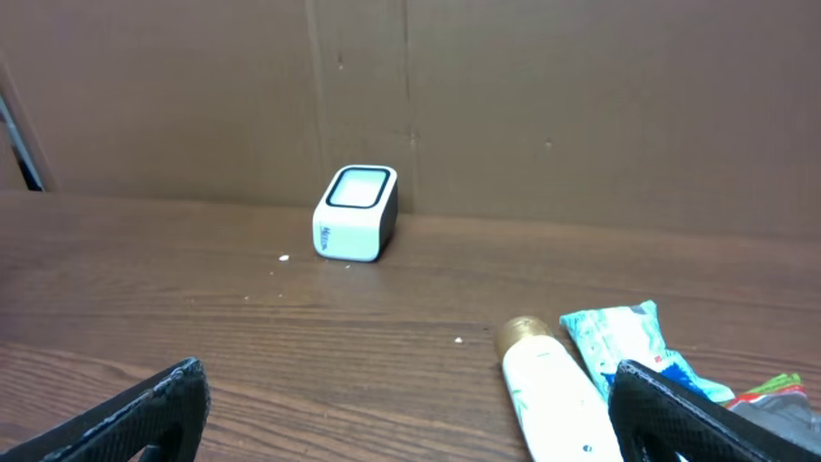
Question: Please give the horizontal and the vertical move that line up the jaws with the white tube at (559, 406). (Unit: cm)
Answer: 9.5 centimeters right / 13.7 centimeters down

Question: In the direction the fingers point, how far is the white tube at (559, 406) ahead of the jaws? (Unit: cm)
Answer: approx. 11.9 centimeters

